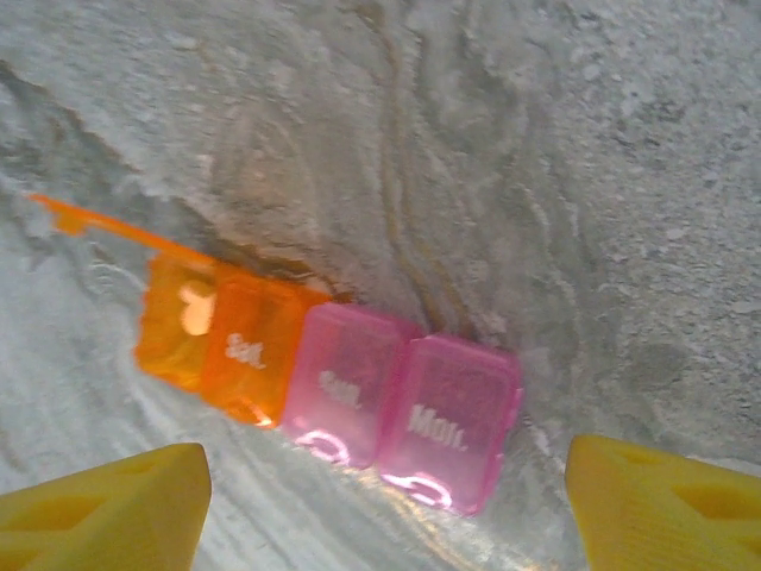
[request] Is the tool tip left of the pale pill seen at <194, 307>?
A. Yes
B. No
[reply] B. No
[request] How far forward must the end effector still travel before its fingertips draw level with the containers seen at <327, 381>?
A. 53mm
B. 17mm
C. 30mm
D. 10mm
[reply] C. 30mm
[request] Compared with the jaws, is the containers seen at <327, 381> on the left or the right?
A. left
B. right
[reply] A. left
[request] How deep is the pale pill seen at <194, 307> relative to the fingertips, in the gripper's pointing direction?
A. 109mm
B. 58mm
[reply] B. 58mm
